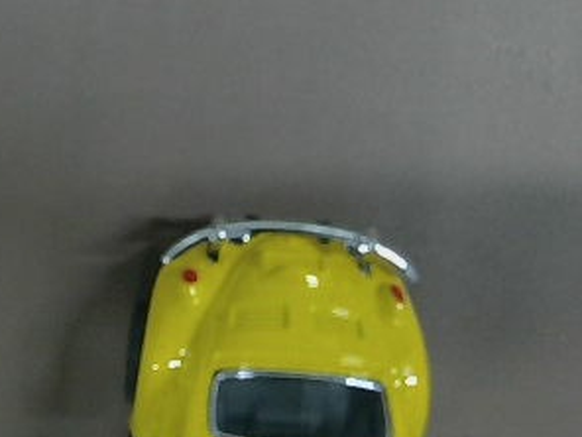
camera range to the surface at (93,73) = 15.2 cm
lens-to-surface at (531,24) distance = 16.3 cm
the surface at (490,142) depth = 16.6 cm
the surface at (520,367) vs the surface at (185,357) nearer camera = The surface at (185,357)
